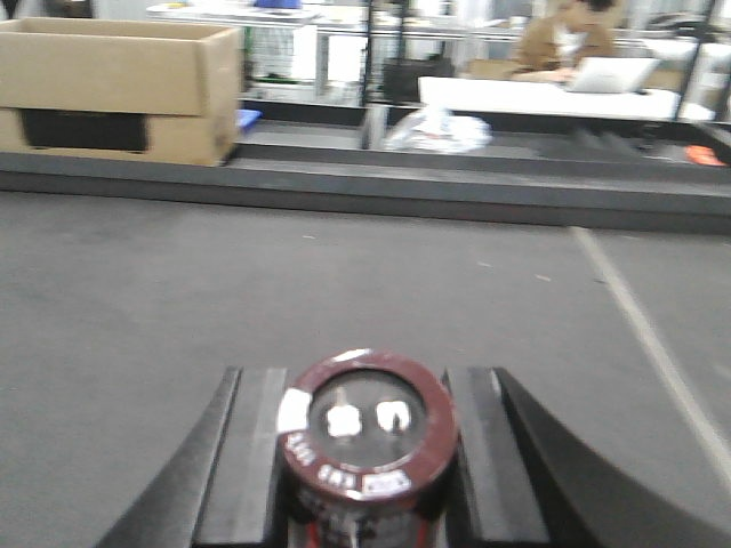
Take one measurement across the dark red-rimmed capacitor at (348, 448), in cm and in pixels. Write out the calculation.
True span ≈ 2.7 cm
Edges: (280, 448), (455, 448)
Apparent span = 455 − 280 = 175 px
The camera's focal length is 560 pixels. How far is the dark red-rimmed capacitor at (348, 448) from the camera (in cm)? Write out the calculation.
Distance = focal length × true span ÷ apparent span = 560 × 2.7 ÷ 175 = 8.6 cm
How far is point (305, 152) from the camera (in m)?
1.31
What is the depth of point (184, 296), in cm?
80.8
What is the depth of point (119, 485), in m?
0.52
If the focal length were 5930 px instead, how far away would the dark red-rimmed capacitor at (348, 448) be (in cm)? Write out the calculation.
Distance = focal length × true span ÷ apparent span = 5930 × 2.7 ÷ 175 = 91.5 cm
